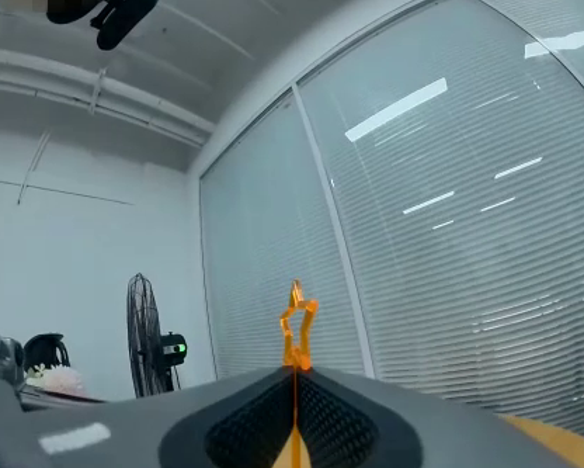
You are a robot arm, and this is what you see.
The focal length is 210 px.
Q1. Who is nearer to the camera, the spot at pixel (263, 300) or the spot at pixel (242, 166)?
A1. The spot at pixel (263, 300)

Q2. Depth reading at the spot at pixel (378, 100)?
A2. 2.7 ft

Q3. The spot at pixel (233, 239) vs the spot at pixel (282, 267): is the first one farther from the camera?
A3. Yes

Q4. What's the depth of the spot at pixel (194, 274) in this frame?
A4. 5.2 ft

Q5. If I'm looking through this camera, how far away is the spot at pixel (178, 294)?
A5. 4.9 ft

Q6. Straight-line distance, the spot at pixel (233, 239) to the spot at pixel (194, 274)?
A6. 1.8 ft

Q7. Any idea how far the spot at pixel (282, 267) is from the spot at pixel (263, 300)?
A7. 0.7 ft

